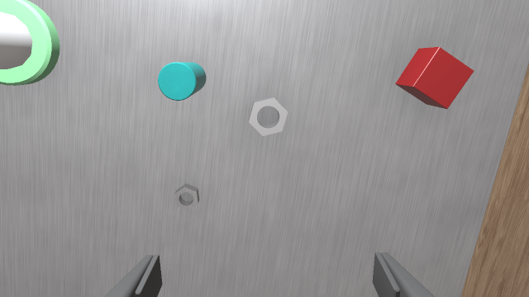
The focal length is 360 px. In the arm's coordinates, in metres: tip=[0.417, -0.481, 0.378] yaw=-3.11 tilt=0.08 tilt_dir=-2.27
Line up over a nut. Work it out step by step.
Nut: at (274, 125)
Going straight down, the gripper lands at: (251, 127)
Gap right in the picture ≈ 0.025 m
Gap up in the picture ≈ 0.004 m
Picture right, in the arm's axes = (cos(yaw), sin(yaw)) = (cos(-3.11), sin(-3.11)) = (-1.000, -0.032)
Picture up, in the arm's axes = (-sin(yaw), cos(yaw)) = (0.032, -1.000)
Move = gap right × picture right + gap up × picture up = 0.025 × (-1.000, -0.032) + 0.004 × (0.032, -1.000) = (-0.025, -0.005) m
New position = tip + move = (0.417, -0.481) + (-0.025, -0.005) = (0.392, -0.486) m
Distance to move = √((-0.025)² + (-0.005)²) = 0.025 m
Already lined up (within 0.02 m)? 0.025 ≥ 0.02, so no
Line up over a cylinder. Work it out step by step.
Cylinder: at (181, 80)
Going straight down, the gripper lands at: (251, 127)
Gap right in the picture ≈ -0.061 m
Gap up in the picture ≈ 0.059 m
Picture right, in the arm's axes = (cos(yaw), sin(yaw)) = (cos(-3.11), sin(-3.11)) = (-1.000, -0.032)
Picture up, in the arm's axes = (-sin(yaw), cos(yaw)) = (0.032, -1.000)
Move = gap right × picture right + gap up × picture up = -0.061 × (-1.000, -0.032) + 0.059 × (0.032, -1.000) = (0.063, -0.057) m
New position = tip + move = (0.417, -0.481) + (0.063, -0.057) = (0.480, -0.538) m
Distance to move = √(0.063² + (-0.057)²) = 0.085 m
Already lined up (within 0.02 m)? 0.085 ≥ 0.02, so no
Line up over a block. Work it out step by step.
Block: at (434, 77)
Going straight down, the gripper lands at: (251, 127)
Gap right in the picture ≈ 0.188 m
Gap up in the picture ≈ 0.057 m
Picture right, in the arm's axes = (cos(yaw), sin(yaw)) = (cos(-3.11), sin(-3.11)) = (-1.000, -0.032)
Picture up, in the arm's axes = (-sin(yaw), cos(yaw)) = (0.032, -1.000)
Move = gap right × picture right + gap up × picture up = 0.188 × (-1.000, -0.032) + 0.057 × (0.032, -1.000) = (-0.186, -0.063) m
New position = tip + move = (0.417, -0.481) + (-0.186, -0.063) = (0.231, -0.544) m
Distance to move = √((-0.186)² + (-0.063)²) = 0.196 m
Already lined up (within 0.02 m)? 0.196 ≥ 0.02, so no
